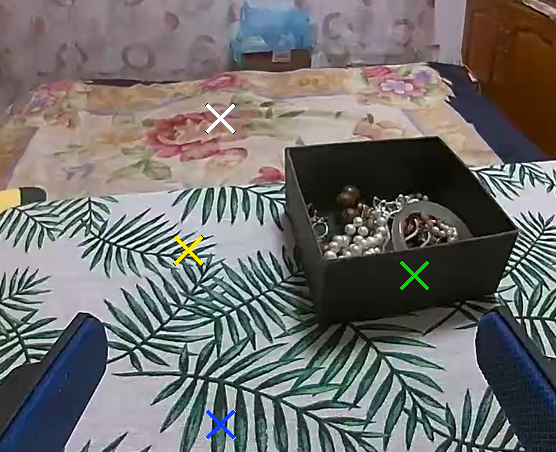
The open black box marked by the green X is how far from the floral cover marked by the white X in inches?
40.7 in
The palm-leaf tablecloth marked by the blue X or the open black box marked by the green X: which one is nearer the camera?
The palm-leaf tablecloth
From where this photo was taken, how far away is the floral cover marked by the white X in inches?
47.9 in
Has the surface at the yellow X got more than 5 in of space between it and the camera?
Yes
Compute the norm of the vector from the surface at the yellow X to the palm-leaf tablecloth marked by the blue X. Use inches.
5.7 in
